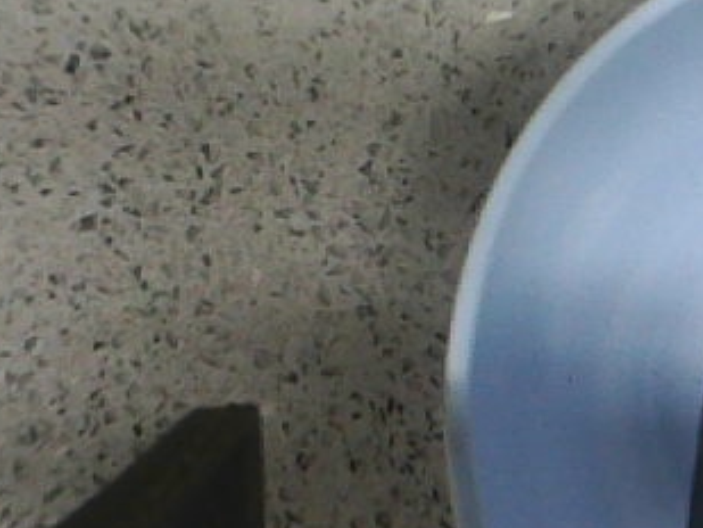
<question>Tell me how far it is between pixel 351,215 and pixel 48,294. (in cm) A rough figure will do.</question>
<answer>5</answer>
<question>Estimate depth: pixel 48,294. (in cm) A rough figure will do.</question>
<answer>20</answer>
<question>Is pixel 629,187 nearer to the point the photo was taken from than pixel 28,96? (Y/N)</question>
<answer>Y.</answer>
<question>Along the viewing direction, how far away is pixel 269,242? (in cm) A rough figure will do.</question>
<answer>20</answer>
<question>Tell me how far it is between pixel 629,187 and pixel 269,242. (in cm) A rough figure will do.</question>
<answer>6</answer>
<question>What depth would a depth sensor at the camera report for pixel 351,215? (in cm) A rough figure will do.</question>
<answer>20</answer>
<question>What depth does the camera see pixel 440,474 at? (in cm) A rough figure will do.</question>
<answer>19</answer>
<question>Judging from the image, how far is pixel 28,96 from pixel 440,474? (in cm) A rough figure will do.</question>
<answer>10</answer>
